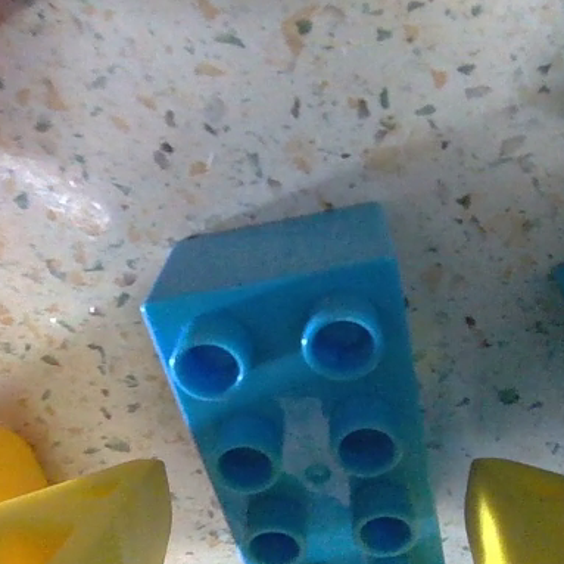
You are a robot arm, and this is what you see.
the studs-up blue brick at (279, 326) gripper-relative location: left 0.00 meters, then up 0.03 meters, then back 0.01 meters
